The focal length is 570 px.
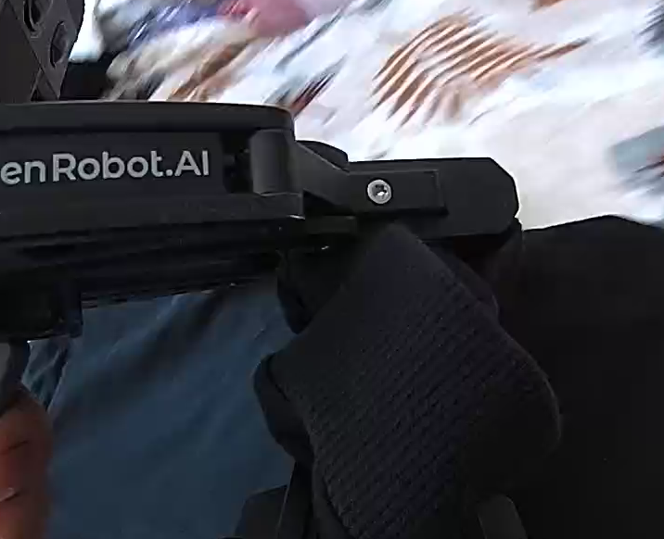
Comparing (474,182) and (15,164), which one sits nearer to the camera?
(15,164)

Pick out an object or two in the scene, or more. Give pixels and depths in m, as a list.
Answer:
- pants (427, 399): 0.091 m

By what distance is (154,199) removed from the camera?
7.6cm

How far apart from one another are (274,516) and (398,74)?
377 millimetres

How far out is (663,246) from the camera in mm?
185

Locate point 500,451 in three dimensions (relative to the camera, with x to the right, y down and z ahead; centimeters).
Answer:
(2.7, 3.0, 8.7)

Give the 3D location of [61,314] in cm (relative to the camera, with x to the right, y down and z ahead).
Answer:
(-5.2, 0.8, 10.0)

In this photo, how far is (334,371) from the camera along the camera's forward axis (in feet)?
0.335

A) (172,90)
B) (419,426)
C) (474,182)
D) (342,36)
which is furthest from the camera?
(172,90)

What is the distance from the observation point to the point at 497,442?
0.285 feet

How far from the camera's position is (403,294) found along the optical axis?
4.08 inches

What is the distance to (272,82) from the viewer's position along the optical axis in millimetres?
553

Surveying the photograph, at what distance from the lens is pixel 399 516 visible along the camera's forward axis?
82 mm

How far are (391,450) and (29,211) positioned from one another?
65 millimetres

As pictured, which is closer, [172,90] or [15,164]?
[15,164]

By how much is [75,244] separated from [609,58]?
31.5 centimetres

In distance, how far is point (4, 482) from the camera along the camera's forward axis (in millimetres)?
100

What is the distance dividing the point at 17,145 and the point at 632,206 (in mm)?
229
